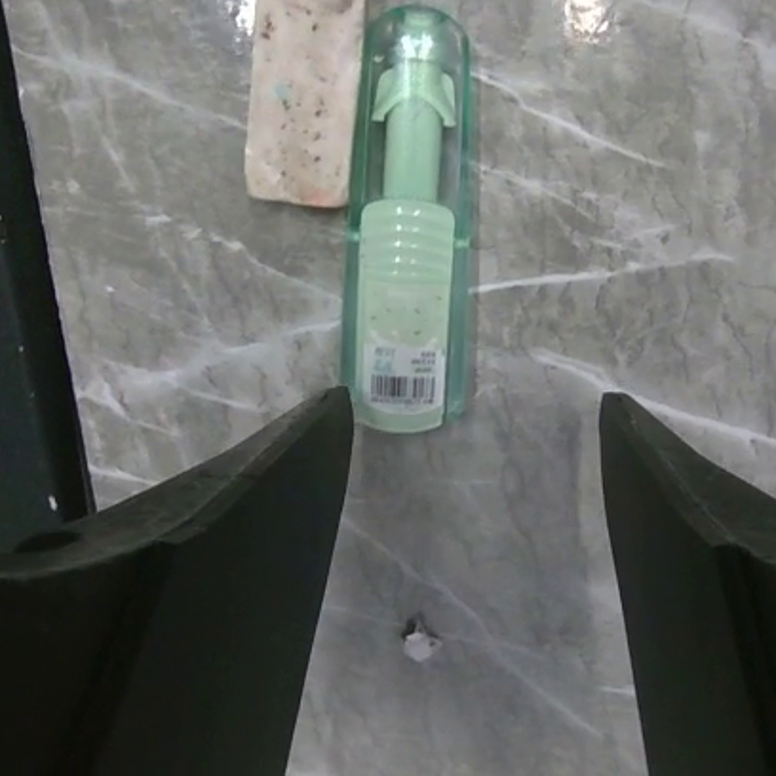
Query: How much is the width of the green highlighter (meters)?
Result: 0.026 m.
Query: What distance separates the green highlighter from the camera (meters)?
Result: 0.154 m.
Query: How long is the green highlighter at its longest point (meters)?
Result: 0.086 m.
